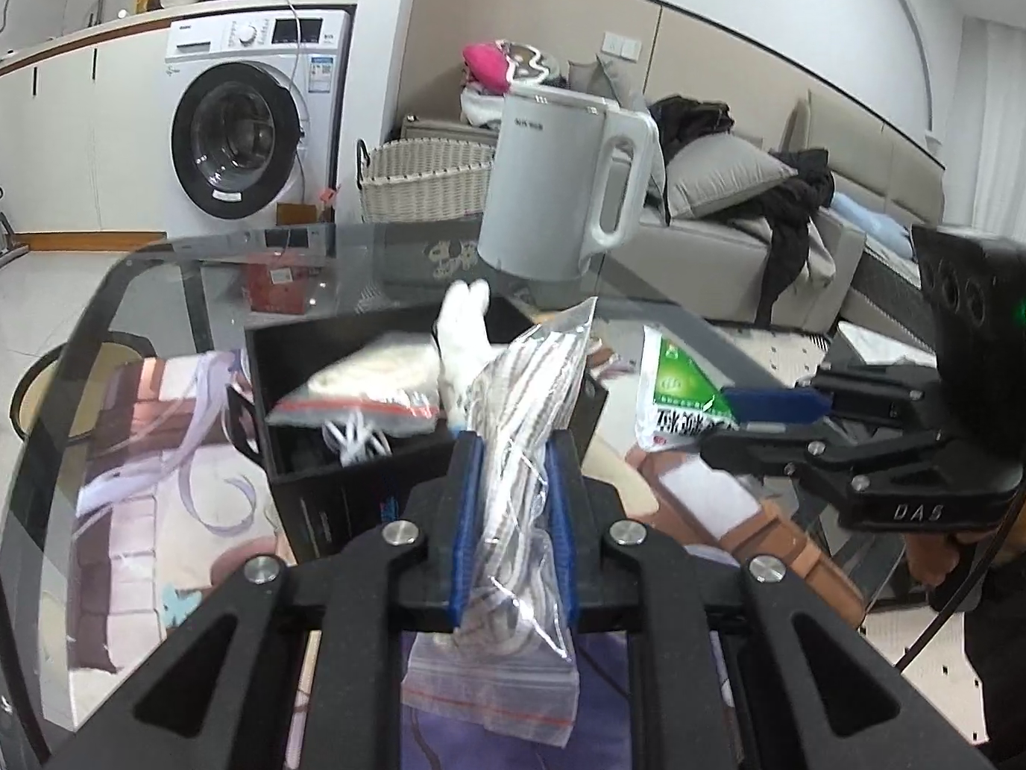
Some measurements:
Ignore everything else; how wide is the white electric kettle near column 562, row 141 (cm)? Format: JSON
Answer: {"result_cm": 18.2}
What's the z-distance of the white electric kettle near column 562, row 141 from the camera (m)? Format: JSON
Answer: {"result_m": 0.470}
